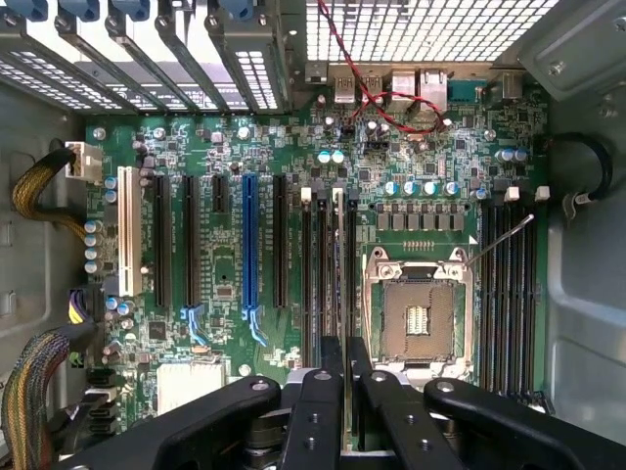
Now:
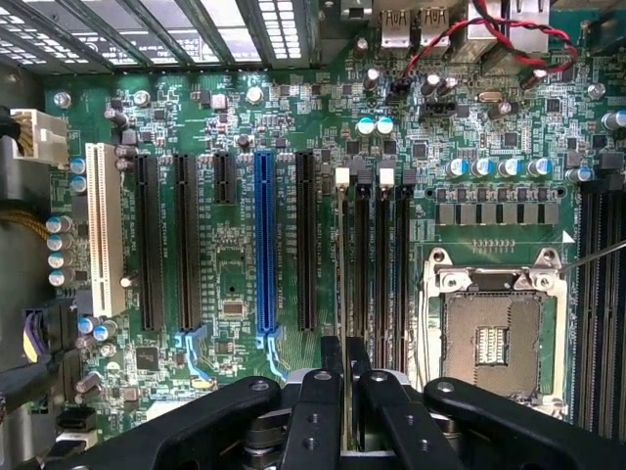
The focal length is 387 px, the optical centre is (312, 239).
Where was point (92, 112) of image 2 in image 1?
[121, 143]
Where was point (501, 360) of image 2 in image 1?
[425, 332]
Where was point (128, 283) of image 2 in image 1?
[146, 271]
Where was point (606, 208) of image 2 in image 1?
[498, 218]
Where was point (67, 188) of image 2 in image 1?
[100, 199]
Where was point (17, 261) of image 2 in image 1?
[62, 253]
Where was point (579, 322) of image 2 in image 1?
[482, 303]
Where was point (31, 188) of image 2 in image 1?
[73, 199]
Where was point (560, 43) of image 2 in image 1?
[463, 101]
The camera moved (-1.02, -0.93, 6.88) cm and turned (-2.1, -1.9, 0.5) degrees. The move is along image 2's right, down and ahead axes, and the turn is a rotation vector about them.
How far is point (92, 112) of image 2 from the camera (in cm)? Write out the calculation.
Same point in image 1: (121, 143)
Lens distortion: small
Corrected for the turn = (121, 143) rotated by (2.1, 1.9, -0.5) degrees = (134, 131)
Disparity in x = 134 - 92 = 42 px
Pixels from centre = 134 - 312 = -178 px
Depth = (focal length * move right - pixels from centre * move ahead) / disparity = (387 * (-1.02) - (-178) * 6.88) / 42 = (-394.74 - (-1224.64)) / 42 = 829.9 / 42 = 19.8 cm
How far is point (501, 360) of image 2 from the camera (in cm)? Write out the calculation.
Same point in image 1: (425, 332)
Lens distortion: small
Corrected for the turn = (425, 332) rotated by (2.1, 1.9, -0.5) degrees = (439, 317)
Disparity in x = 439 - 501 = -62 px
Pixels from centre = 439 - 312 = 127 px
Depth = (focal length * move right - pixels from centre * move ahead) / disparity = (387 * (-1.02) - 127 * 6.88) / (-62) = (-394.74 - 873.76) / (-62) = -1268.5 / (-62) = 20.5 cm
